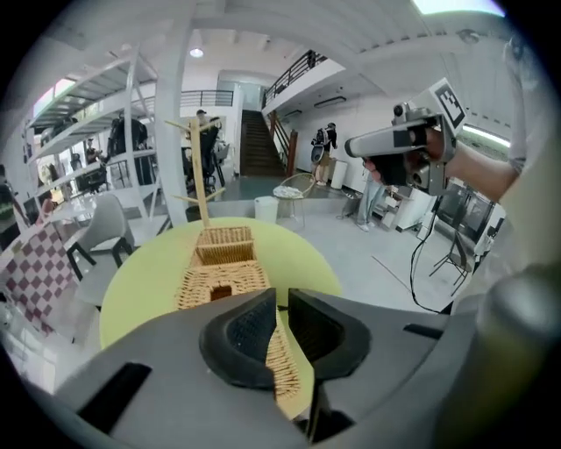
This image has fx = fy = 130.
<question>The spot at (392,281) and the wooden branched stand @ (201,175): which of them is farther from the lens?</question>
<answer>spot at (392,281)</answer>
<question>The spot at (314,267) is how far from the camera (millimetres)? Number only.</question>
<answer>347</answer>
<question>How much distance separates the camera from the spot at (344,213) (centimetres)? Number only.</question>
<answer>261.7</answer>
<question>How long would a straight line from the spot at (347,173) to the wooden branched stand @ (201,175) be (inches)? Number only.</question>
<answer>146.6</answer>
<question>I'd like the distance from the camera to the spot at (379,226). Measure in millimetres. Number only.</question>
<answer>2268</answer>
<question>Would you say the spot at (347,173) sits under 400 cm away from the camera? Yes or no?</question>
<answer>yes</answer>
